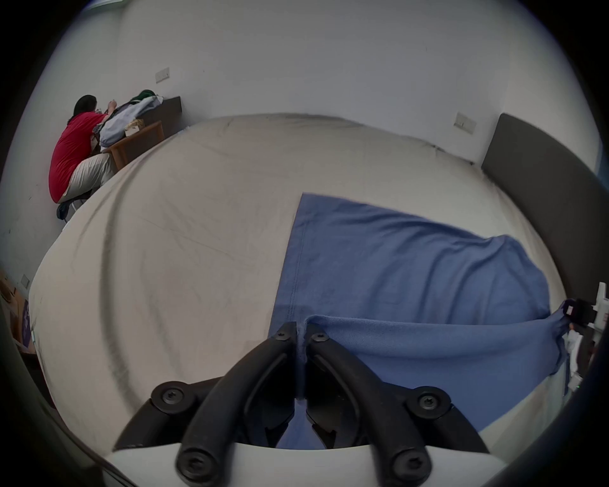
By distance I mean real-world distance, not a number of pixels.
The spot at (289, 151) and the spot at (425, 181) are 39.7 centimeters apart.
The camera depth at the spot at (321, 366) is 7.0 centimeters.
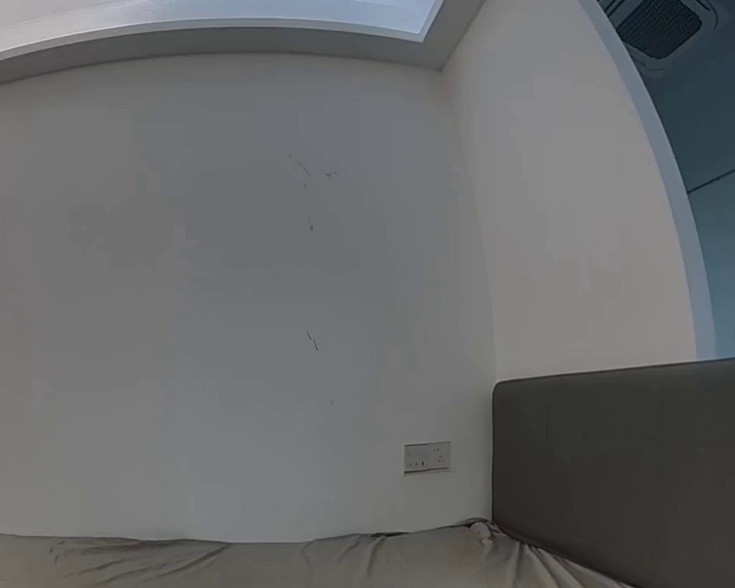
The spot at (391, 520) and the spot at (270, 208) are 113.5 centimeters apart.
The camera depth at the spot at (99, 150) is 135.4 centimeters.
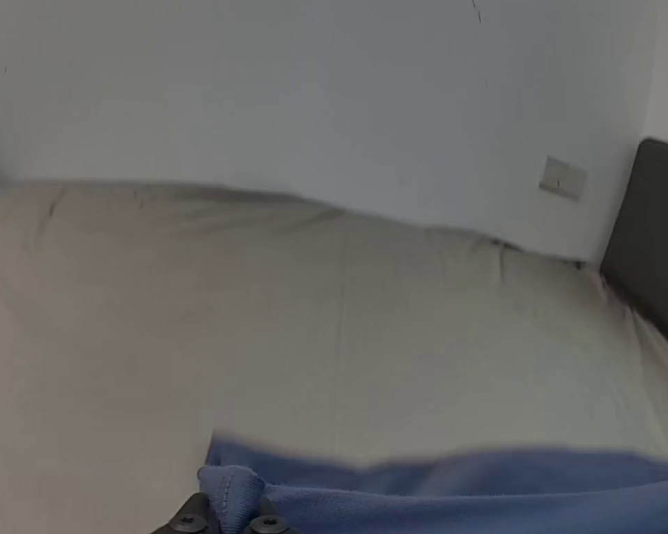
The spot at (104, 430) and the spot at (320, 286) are 42.0 centimeters apart.
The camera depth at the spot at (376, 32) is 94.6 centimeters.
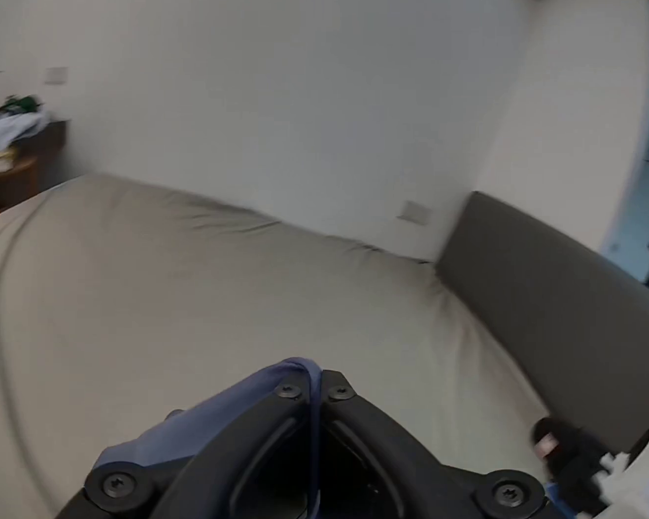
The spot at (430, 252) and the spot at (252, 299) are 116.2 centimeters apart.
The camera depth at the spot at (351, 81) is 111.1 centimeters.
